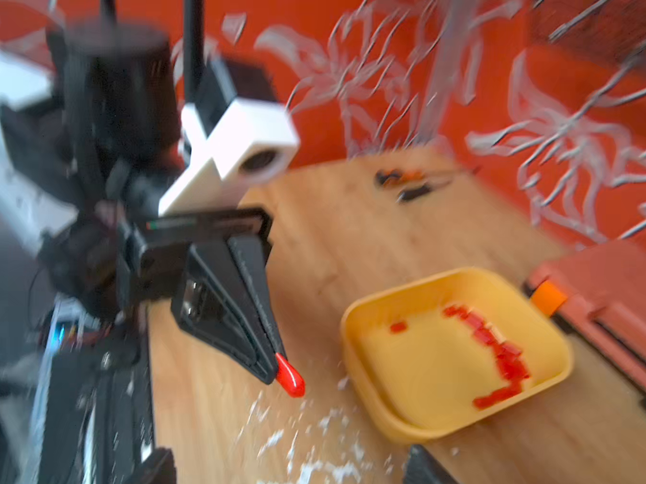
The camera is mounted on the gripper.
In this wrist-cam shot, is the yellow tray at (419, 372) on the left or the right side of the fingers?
Right, judging by the image.
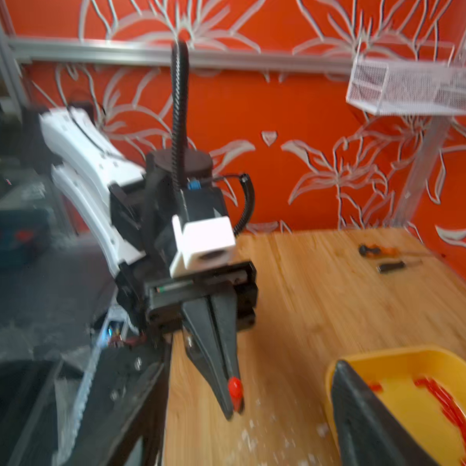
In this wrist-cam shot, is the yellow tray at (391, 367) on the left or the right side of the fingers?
Right, judging by the image.
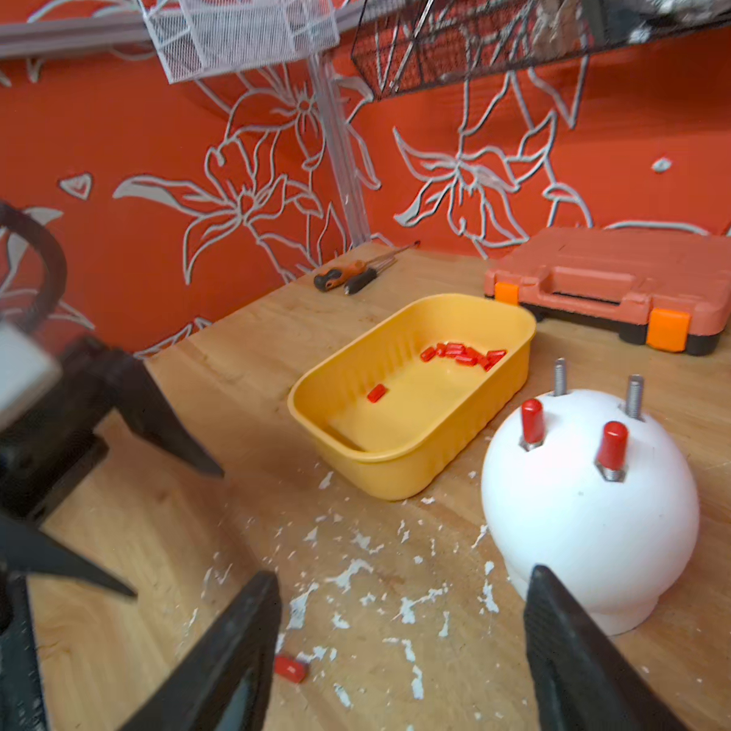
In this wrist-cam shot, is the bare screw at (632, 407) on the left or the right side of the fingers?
Right, judging by the image.
